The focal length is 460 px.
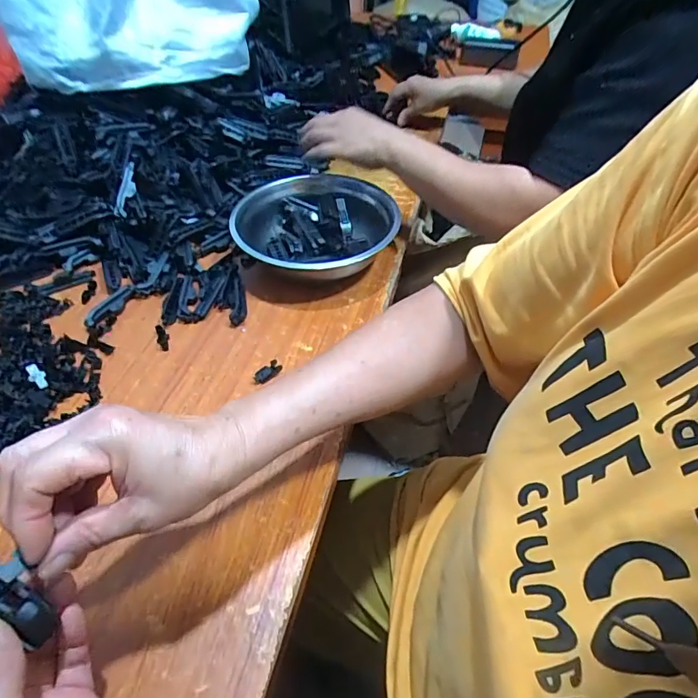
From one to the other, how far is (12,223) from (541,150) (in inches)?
25.92

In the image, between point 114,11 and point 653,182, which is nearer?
point 653,182

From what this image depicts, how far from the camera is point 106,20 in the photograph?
57.8 centimetres

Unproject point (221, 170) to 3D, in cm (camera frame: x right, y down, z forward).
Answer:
(-18.0, -25.3, 65.4)

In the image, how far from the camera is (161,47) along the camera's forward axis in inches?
24.89

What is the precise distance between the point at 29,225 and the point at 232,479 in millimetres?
525

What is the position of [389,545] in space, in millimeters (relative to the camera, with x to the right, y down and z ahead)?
(42, 202, 474)

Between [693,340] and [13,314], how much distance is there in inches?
24.49

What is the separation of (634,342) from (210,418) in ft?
0.777

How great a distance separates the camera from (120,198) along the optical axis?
0.580m

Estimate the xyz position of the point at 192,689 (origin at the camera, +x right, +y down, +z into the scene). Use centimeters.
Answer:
(-10.1, 22.0, 29.9)

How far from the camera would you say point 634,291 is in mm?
217

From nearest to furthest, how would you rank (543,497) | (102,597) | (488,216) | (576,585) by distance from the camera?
1. (576,585)
2. (543,497)
3. (102,597)
4. (488,216)

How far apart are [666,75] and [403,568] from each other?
51.9 cm

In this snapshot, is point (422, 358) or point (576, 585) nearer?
point (576, 585)

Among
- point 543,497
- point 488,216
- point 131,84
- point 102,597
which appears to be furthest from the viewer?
point 131,84

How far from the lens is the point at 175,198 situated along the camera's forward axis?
2.028 ft

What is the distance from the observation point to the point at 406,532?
1.523ft

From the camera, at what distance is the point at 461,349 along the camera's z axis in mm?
355

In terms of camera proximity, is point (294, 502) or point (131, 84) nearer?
point (294, 502)

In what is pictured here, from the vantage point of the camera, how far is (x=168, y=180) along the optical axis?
62.1 centimetres

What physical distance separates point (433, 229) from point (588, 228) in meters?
0.601

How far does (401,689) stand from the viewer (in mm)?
372
